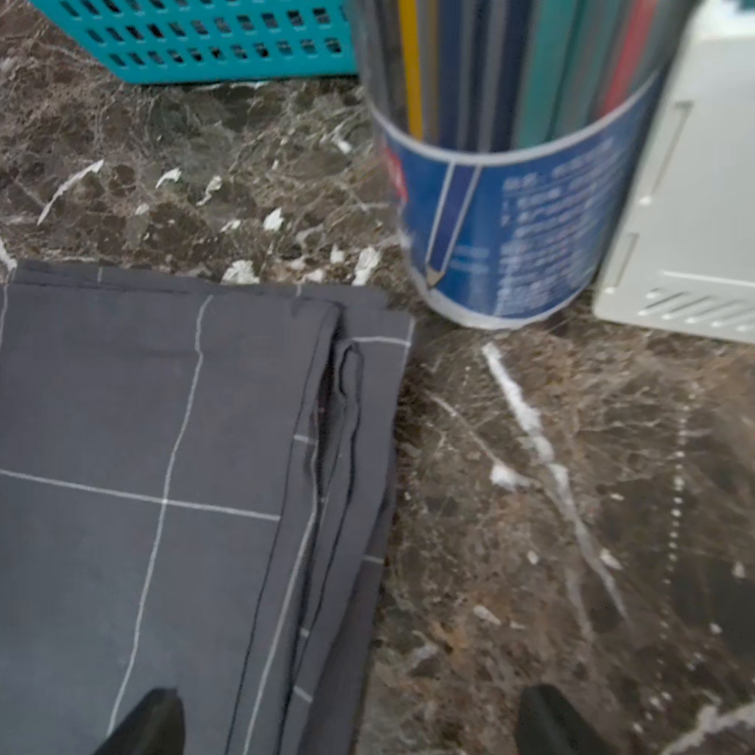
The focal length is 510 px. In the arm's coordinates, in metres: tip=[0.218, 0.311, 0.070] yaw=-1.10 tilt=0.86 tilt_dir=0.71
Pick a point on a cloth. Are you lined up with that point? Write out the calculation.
Cloth: at (133, 532)
Spot straight below the gripper: (399, 690)
Gap right in the image ~ -0.084 m
Gap up in the image ~ 0.043 m
Image right, in the arm's axes = (cos(yaw), sin(yaw)) = (cos(-1.10), sin(-1.10)) = (0.454, -0.891)
Image up, in the arm's axes = (-sin(yaw), cos(yaw)) = (0.891, 0.454)
Move = gap right * image right + gap up * image up = -0.084 * (0.454, -0.891) + 0.043 * (0.891, 0.454) = (0.000, 0.094) m
Goal = tip + move = (0.218, 0.311) + (0.000, 0.094) = (0.218, 0.405) m
Length of the move = sqrt(0.000**2 + 0.094**2) = 0.094 m
Lined up (within 0.02 m)? 0.094 >= 0.02, so no
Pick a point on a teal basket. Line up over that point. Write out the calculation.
Teal basket: at (169, 26)
Spot straight below the gripper: (399, 690)
Gap right in the image ~ -0.078 m
Gap up in the image ~ 0.230 m
Image right, in the arm's axes = (cos(yaw), sin(yaw)) = (cos(-1.10), sin(-1.10)) = (0.454, -0.891)
Image up, in the arm's axes = (-sin(yaw), cos(yaw)) = (0.891, 0.454)
Move = gap right * image right + gap up * image up = -0.078 * (0.454, -0.891) + 0.230 * (0.891, 0.454) = (0.170, 0.174) m
Goal = tip + move = (0.218, 0.311) + (0.170, 0.174) = (0.388, 0.485) m
Length of the move = sqrt(0.170**2 + 0.174**2) = 0.243 m
Lined up before moving (within 0.02 m)? 0.243 >= 0.02, so no
